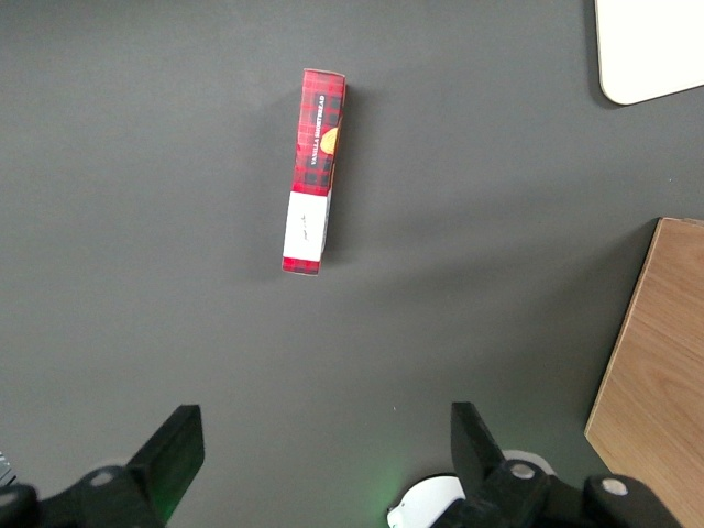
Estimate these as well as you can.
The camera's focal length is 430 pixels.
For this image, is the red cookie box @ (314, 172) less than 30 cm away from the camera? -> No.
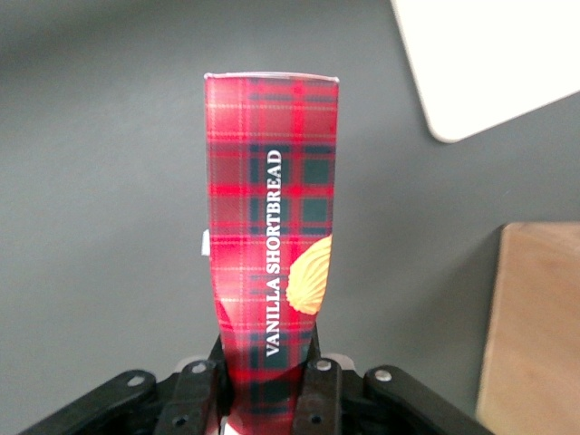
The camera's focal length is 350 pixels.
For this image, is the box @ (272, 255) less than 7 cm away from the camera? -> No.
